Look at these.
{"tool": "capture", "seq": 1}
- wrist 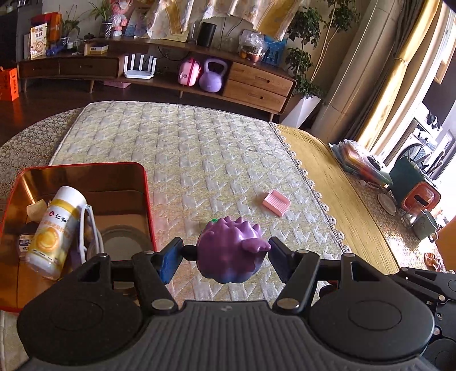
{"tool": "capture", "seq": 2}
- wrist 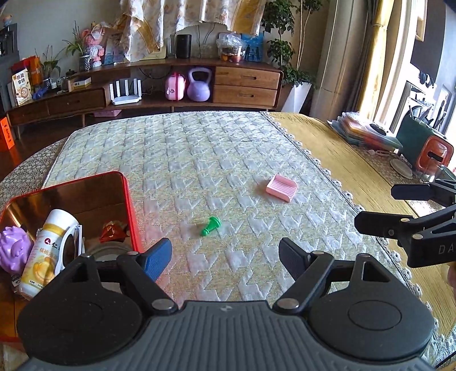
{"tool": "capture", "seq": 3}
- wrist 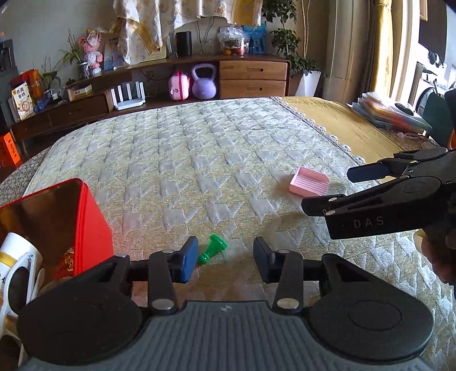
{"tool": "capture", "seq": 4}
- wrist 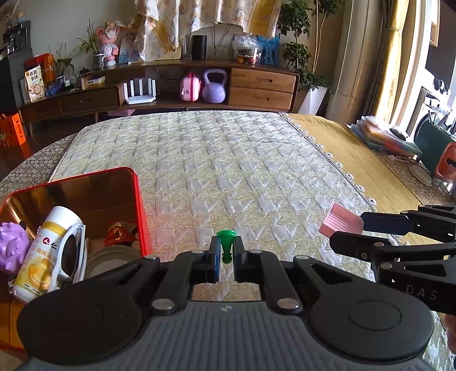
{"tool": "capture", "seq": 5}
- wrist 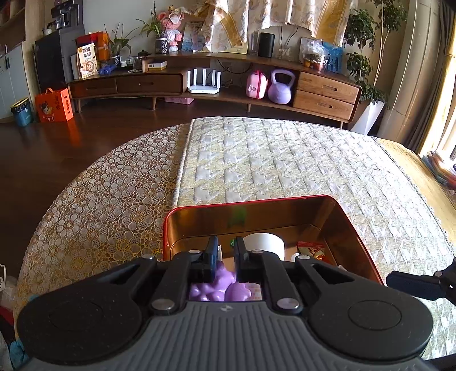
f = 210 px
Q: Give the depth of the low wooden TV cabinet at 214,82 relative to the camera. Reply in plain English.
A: The low wooden TV cabinet at 214,82 lies at roughly 60.8 in from the camera.
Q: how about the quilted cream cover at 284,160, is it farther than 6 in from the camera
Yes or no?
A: Yes
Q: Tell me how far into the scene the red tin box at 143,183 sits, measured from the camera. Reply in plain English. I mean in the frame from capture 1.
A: The depth of the red tin box at 143,183 is 9.8 in.
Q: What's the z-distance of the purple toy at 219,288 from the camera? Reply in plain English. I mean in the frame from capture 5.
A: The distance from the camera to the purple toy at 219,288 is 5.3 in.
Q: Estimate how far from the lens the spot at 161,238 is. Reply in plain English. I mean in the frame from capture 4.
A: The scene depth at the spot at 161,238 is 8.7 in.
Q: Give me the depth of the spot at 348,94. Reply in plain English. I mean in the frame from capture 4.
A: Measured from the camera, the spot at 348,94 is 55.7 in away.
